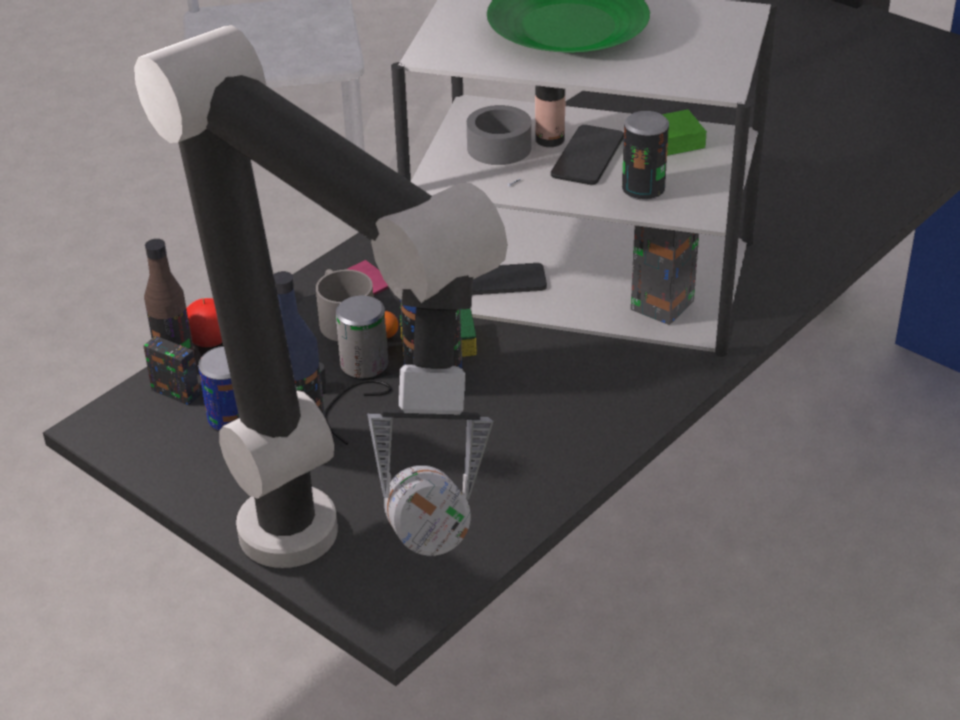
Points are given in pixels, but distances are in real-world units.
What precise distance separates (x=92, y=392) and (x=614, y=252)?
155.1 cm

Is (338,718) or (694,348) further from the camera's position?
(338,718)

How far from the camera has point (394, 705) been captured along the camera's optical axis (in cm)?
306.5

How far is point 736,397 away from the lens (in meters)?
3.733

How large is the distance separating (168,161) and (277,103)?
2.819 metres

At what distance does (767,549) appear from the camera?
11.020ft

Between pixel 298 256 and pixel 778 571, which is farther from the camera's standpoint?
pixel 298 256

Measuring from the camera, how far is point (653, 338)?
257.3cm

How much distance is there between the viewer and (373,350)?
248.8cm

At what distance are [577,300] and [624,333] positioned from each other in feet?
0.370

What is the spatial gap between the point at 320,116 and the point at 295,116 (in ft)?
9.691

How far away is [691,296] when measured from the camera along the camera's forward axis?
2.628 m

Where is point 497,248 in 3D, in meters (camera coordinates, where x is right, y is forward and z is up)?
(0.019, 1.813, 0.123)

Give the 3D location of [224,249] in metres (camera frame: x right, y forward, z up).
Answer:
(-0.305, 1.954, 0.132)

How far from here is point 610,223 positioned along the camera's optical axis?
9.263 feet

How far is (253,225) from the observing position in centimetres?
195.5

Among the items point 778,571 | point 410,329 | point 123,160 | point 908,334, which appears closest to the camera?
point 410,329
